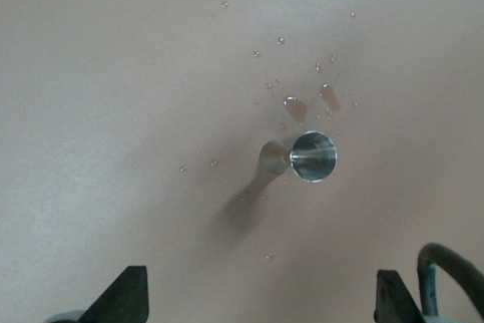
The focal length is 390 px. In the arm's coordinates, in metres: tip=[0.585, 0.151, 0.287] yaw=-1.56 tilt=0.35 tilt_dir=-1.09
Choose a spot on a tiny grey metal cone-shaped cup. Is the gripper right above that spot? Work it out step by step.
Tiny grey metal cone-shaped cup: pixel (318, 162)
Where the gripper would land: (199, 214)
Error right in the picture ≈ 0.106 m
Error up in the picture ≈ 0.057 m
Picture right, in the arm's axes = (cos(yaw), sin(yaw)) = (cos(-1.56), sin(-1.56)) = (0.011, -1.000)
Picture up, in the arm's axes = (-sin(yaw), cos(yaw)) = (1.000, 0.011)
Move = error right × picture right + error up × picture up = 0.106 × (0.011, -1.000) + 0.057 × (1.000, 0.011) = (0.058, -0.105) m
Target = tip + move = (0.585, 0.151) + (0.058, -0.105) = (0.643, 0.046) m
Distance to move = √(0.058² + (-0.105)²) = 0.120 m
Lined up (within 0.02 m)? 0.120 ≥ 0.02, so no
